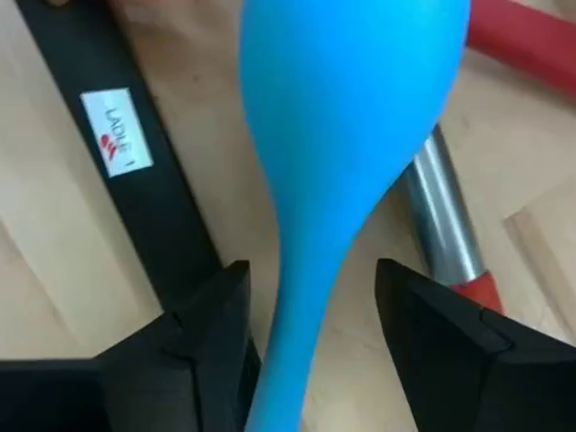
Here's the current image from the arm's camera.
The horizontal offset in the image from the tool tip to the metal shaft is 3.2 centimeters to the right.
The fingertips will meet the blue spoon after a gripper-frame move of 0.1 centimeters to the right, 5.7 centimeters up and 2.1 centimeters back.
